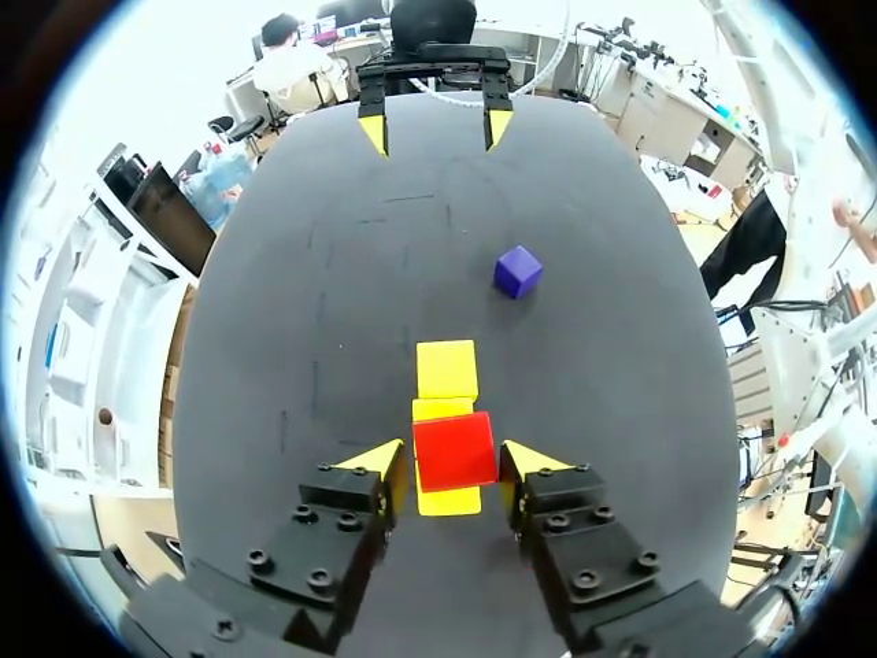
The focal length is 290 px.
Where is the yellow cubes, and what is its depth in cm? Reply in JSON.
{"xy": [447, 370], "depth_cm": 14.8}
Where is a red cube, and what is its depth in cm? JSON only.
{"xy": [454, 451], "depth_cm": 10.9}
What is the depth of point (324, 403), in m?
0.231
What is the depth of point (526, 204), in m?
0.312
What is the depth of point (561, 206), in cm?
31.3
